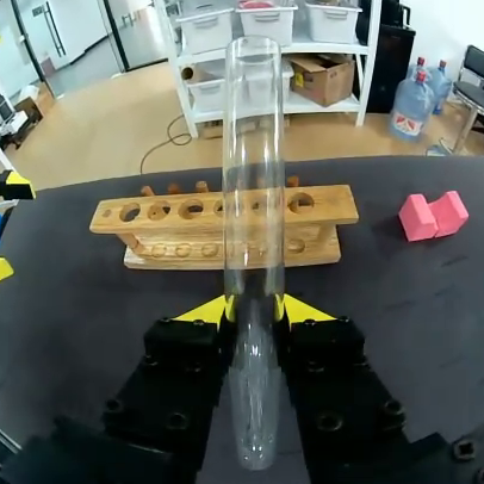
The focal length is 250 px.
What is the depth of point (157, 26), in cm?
239.0
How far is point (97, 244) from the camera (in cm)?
28.4
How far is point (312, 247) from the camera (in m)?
0.253
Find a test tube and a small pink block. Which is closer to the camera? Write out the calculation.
Test tube: pixel (252, 154), depth: about 9.5 cm
Small pink block: pixel (419, 223), depth: about 23.9 cm
Depths: 9.5 < 23.9
Answer: test tube
